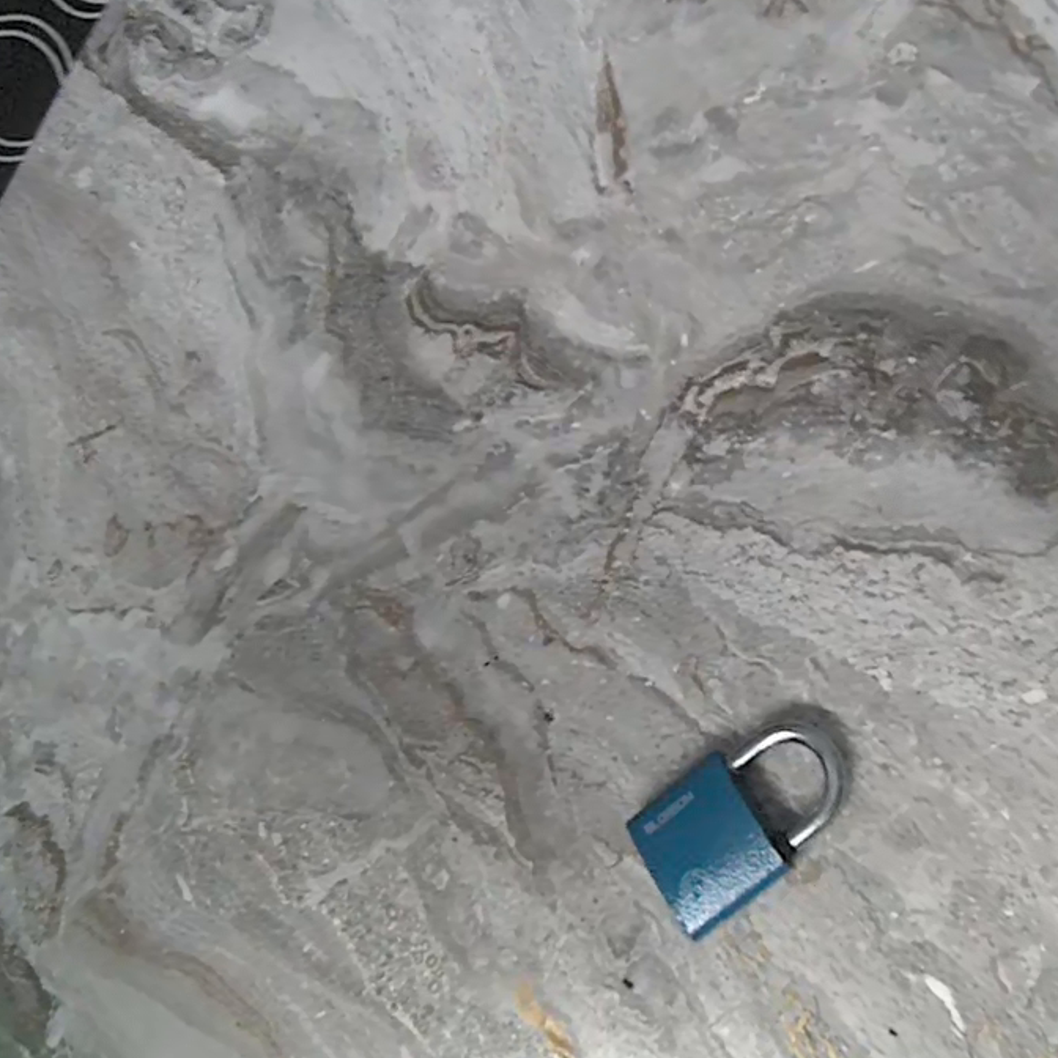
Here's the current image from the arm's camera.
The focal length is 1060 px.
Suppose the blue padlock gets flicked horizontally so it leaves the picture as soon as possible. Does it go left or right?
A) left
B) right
B
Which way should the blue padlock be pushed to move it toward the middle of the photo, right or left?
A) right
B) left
B
